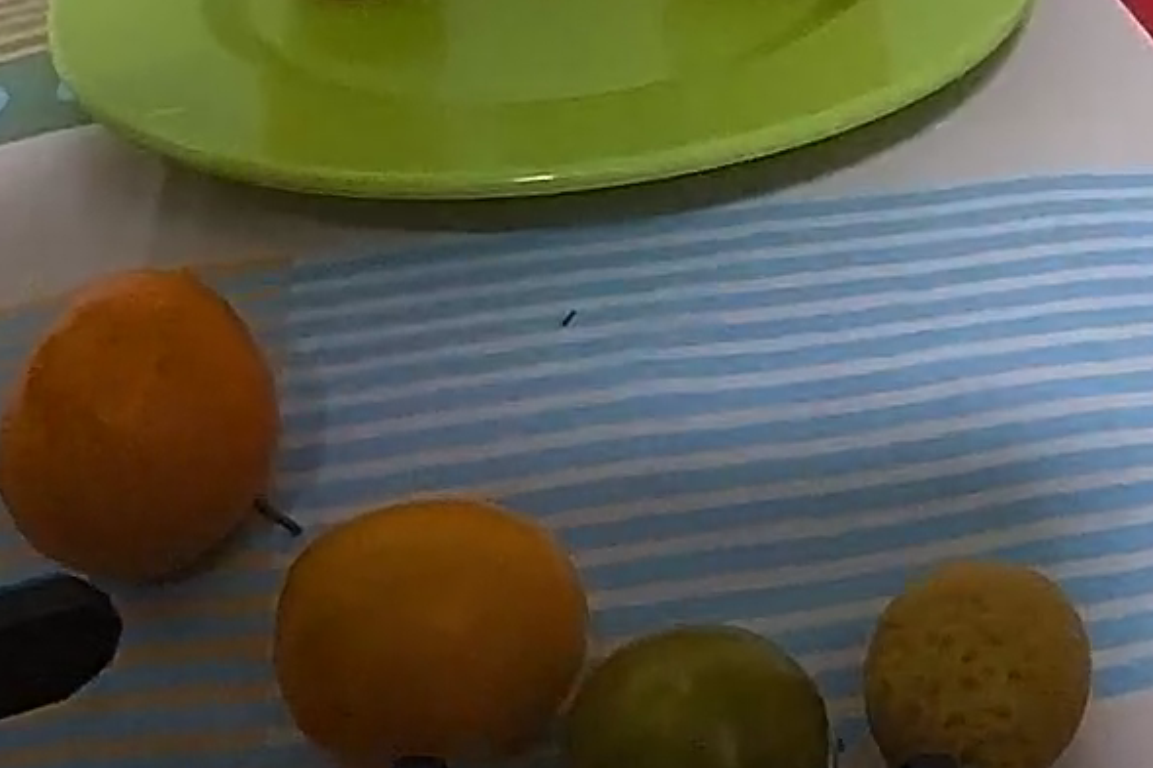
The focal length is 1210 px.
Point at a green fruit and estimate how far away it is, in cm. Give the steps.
Location: (704, 757)
Edges: (568, 761), (831, 744)
Size in pixels = √((831 - 568)² + (761 - 744)²) = 264 px
Physical size ≈ 2.7 cm
Distance = focal length × physical size / size in pixels = 1210 × 2.7 / 264 = 12.4 cm
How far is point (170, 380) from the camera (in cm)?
13.6
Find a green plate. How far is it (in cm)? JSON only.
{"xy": [552, 51], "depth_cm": 22.6}
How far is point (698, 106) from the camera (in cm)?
19.9
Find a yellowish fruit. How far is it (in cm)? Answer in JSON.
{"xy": [974, 669], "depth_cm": 12.2}
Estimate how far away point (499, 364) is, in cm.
17.9
